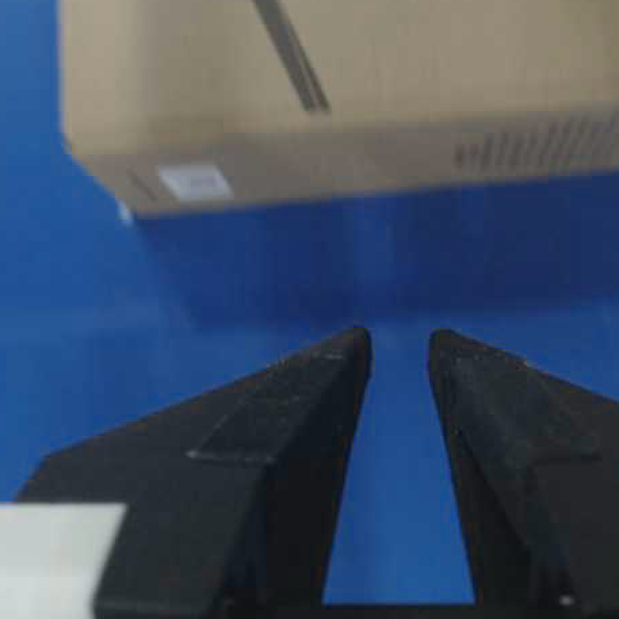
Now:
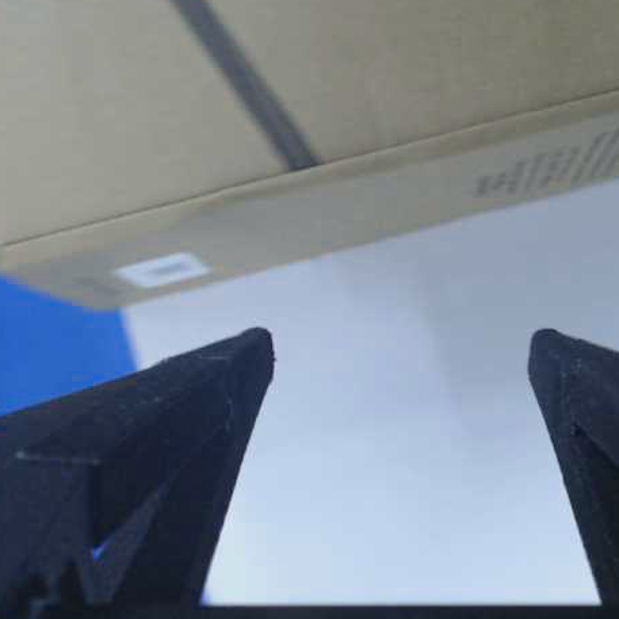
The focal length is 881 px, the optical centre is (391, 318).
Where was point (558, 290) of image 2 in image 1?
out of view
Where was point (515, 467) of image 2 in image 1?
out of view
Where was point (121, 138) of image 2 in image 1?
out of view
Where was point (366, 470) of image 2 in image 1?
out of view
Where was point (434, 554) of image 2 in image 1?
out of view
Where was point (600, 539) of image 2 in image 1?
on the gripper
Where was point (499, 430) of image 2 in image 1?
out of view
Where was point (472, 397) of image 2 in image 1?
out of view
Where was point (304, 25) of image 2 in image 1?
out of view
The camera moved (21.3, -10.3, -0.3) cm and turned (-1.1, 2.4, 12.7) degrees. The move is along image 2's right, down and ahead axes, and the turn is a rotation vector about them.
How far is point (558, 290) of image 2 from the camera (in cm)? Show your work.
In image 1: out of view, so can't triangulate
Estimated depth: about 30.5 cm
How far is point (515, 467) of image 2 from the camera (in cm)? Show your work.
In image 1: out of view, so can't triangulate
Estimated depth: about 29.8 cm
